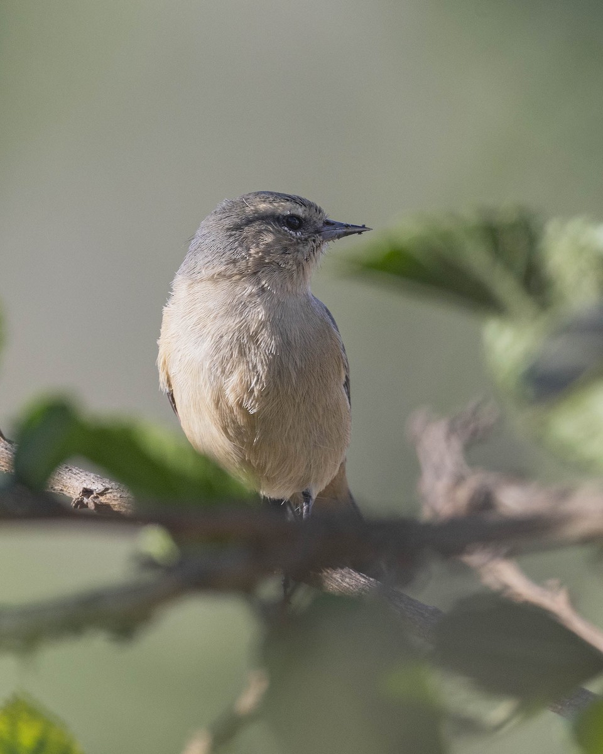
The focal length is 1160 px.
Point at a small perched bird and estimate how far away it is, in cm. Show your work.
Location: (261, 350)
Edge pixels: (241, 196), (304, 517)
Apparent size = sqrt((304 - 241)^2 + (517 - 196)^2) = 327 px
True size: about 7.0 cm
Depth = focal length * true size / apparent size = 1160 * 7.0 / 327 = 24.8 cm
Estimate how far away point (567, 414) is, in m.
0.125
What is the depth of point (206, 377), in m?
0.238
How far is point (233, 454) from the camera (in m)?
0.246
